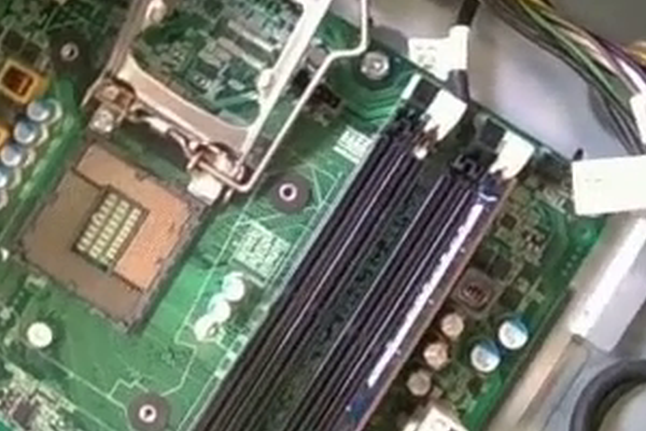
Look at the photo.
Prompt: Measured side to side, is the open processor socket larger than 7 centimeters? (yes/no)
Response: No

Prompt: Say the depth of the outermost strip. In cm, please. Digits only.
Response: 20.9

